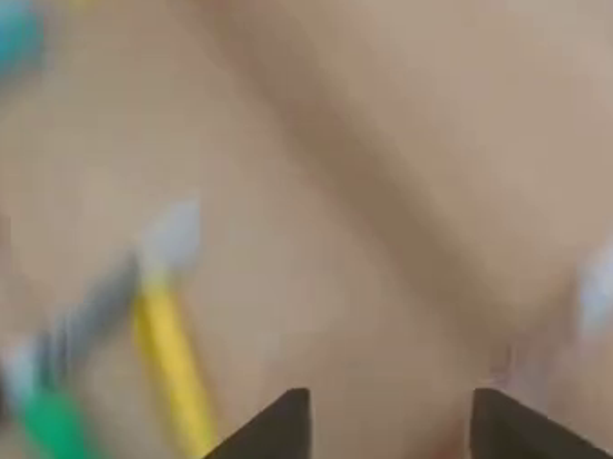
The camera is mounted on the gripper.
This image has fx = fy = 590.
TCP lateral offset to the slim yellow marker at pixel (169, 247): Left 0.077 metres.
the slim yellow marker at pixel (169, 247) depth along approach from the gripper tips: 0.128 metres.
